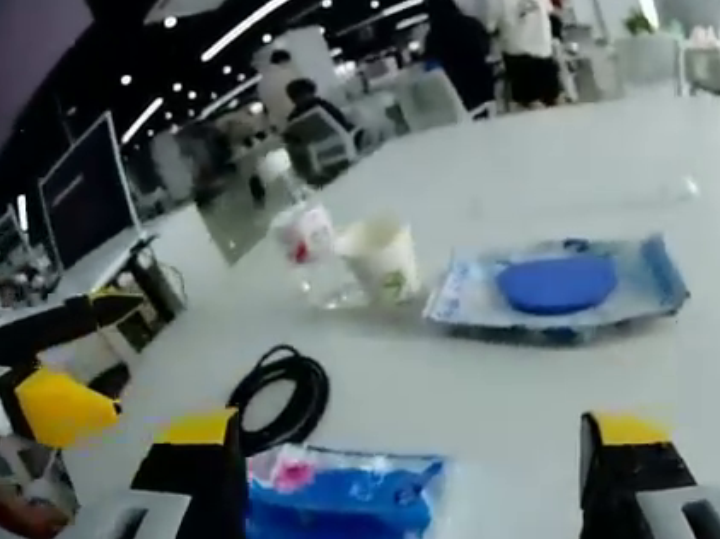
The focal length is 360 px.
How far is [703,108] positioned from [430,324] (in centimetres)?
81.3

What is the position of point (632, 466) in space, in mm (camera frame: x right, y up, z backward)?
(66, -51, -62)

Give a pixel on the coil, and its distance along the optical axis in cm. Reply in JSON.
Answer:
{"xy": [278, 394], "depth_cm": 30.7}

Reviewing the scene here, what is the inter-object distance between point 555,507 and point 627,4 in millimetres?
5755

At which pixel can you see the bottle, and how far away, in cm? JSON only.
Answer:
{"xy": [302, 241], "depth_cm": 34.9}

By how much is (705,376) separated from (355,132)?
9.337 ft

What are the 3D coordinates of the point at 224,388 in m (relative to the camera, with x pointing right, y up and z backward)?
(-0.144, -0.122, -0.346)

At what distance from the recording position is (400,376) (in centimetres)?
27.1

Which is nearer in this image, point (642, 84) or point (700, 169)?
point (700, 169)

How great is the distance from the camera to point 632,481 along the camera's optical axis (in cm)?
5.7

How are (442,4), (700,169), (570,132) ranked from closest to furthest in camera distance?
(700,169), (570,132), (442,4)

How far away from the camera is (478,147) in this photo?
714 mm

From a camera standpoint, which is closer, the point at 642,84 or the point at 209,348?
the point at 209,348

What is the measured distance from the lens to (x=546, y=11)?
5.632ft

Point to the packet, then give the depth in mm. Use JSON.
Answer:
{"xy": [342, 526], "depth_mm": 156}

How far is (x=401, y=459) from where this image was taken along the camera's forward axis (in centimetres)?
20.3

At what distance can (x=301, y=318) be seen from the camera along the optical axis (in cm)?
40.4

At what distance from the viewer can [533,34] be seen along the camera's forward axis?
183.0 centimetres

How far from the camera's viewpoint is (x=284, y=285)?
0.496 metres

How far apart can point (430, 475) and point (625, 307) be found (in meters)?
0.177
